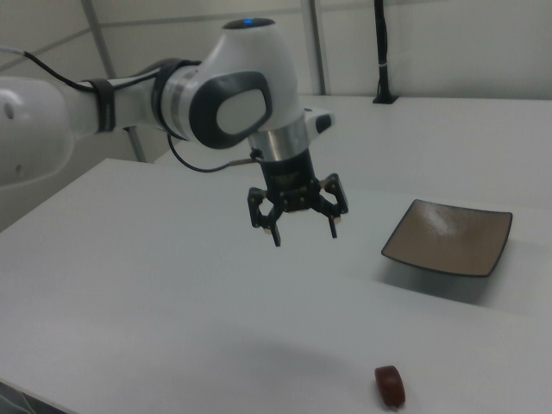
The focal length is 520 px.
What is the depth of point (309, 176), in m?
0.75
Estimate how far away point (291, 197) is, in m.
0.79
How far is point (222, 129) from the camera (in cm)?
62.0
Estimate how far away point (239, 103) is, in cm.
61.9
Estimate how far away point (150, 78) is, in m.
0.68
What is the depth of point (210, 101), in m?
0.60
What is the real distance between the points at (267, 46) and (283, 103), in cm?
7.6
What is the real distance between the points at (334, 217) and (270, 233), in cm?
10.6
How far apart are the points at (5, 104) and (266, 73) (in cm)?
29.8
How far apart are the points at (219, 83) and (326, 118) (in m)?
0.20
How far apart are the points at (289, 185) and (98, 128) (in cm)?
26.5
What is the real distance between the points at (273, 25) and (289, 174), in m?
0.20
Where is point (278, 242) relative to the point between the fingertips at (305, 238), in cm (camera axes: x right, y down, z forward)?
-4.4, 0.7, -0.2
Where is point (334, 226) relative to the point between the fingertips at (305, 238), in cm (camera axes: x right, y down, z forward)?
4.3, -2.0, -2.6
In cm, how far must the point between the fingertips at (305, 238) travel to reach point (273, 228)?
5.7
